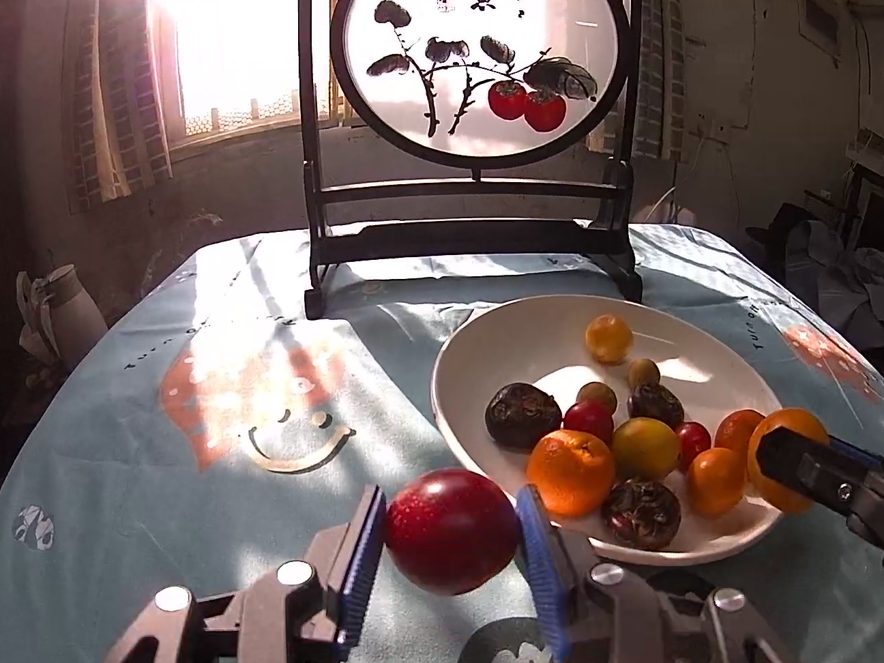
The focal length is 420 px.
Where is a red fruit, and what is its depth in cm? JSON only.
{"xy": [451, 526], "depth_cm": 10.7}
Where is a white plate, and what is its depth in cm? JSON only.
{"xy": [523, 341], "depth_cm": 32.8}
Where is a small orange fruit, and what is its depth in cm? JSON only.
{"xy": [572, 467], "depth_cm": 19.1}
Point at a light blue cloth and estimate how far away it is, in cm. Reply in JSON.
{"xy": [114, 507], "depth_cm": 19.6}
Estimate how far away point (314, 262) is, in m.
0.39
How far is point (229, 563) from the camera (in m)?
0.19
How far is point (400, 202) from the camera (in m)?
0.95
